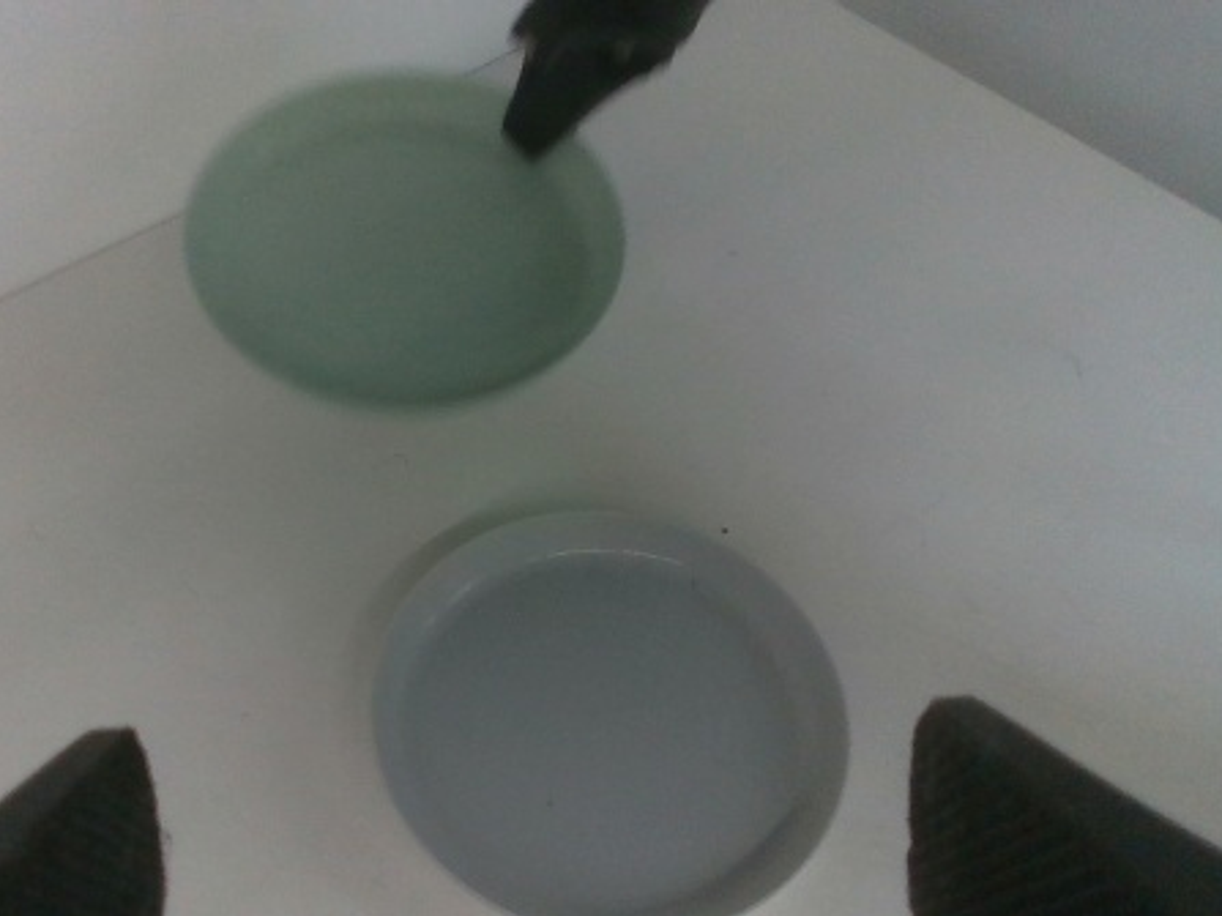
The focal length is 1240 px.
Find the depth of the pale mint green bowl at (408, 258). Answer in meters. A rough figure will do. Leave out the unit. 0.54
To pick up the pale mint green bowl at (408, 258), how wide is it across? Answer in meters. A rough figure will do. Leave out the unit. 0.18
